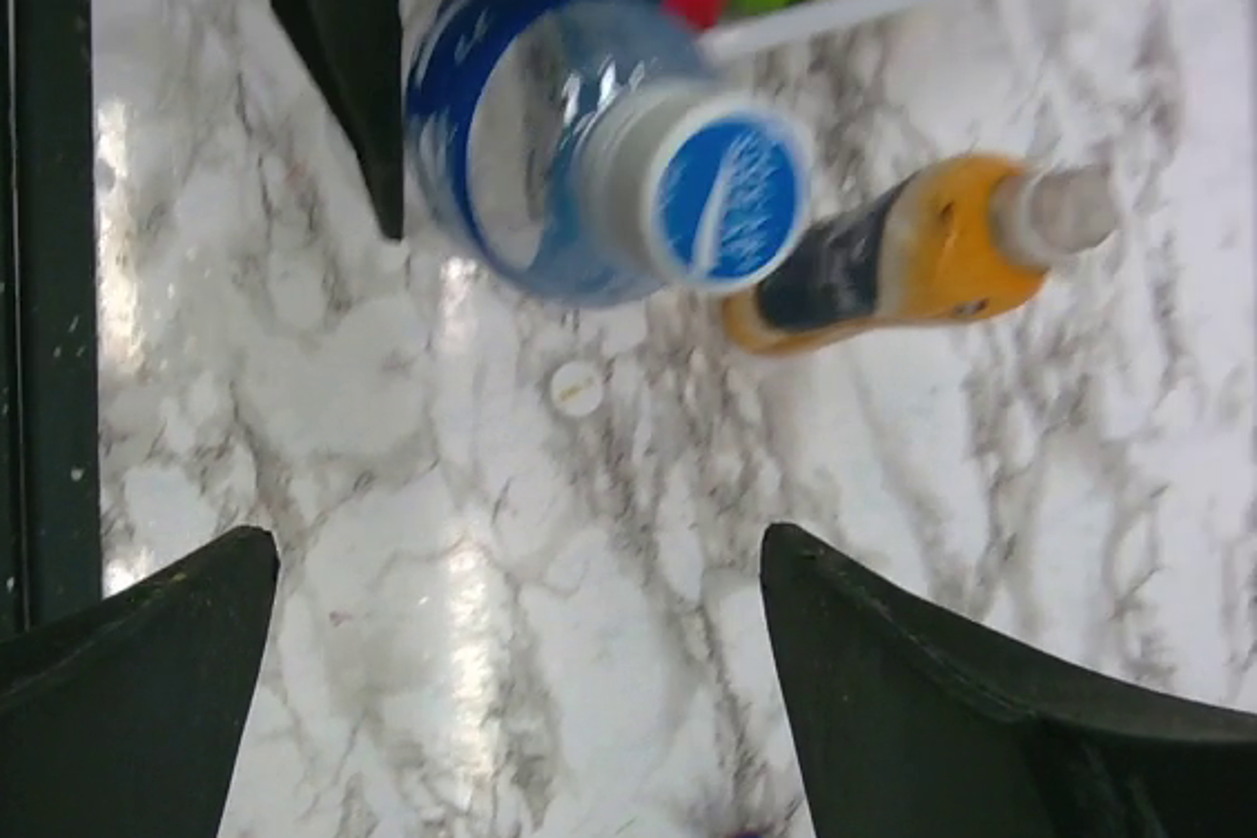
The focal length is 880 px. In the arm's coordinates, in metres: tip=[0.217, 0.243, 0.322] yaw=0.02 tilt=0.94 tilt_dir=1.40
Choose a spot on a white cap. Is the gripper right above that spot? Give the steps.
White cap: at (689, 170)
Spot straight below the gripper: (382, 497)
Error right in the picture: about 0.019 m
Error up in the picture: about 0.055 m
Picture right, in the arm's axes = (cos(yaw), sin(yaw)) = (cos(0.02), sin(0.02)) = (1.000, 0.020)
Picture up, in the arm's axes = (-sin(yaw), cos(yaw)) = (-0.020, 1.000)
Move = error right * picture right + error up * picture up = 0.019 * (1.000, 0.020) + 0.055 * (-0.020, 1.000) = (0.018, 0.055) m
Target = tip + move = (0.217, 0.243) + (0.018, 0.055) = (0.235, 0.298) m
Length of the move = sqrt(0.018^2 + 0.055^2) = 0.058 m
Lined up (within 0.02 m)? 0.058 >= 0.02, so no
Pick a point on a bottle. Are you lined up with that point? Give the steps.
Bottle: at (957, 246)
Spot straight below the gripper: (382, 497)
Error right in the picture: about 0.184 m
Error up in the picture: about 0.089 m
Picture right, in the arm's axes = (cos(yaw), sin(yaw)) = (cos(0.02), sin(0.02)) = (1.000, 0.020)
Picture up, in the arm's axes = (-sin(yaw), cos(yaw)) = (-0.020, 1.000)
Move = error right * picture right + error up * picture up = 0.184 * (1.000, 0.020) + 0.089 * (-0.020, 1.000) = (0.182, 0.093) m
Target = tip + move = (0.217, 0.243) + (0.182, 0.093) = (0.399, 0.336) m
Length of the move = sqrt(0.182^2 + 0.093^2) = 0.204 m
Lined up (within 0.02 m)? 0.204 >= 0.02, so no
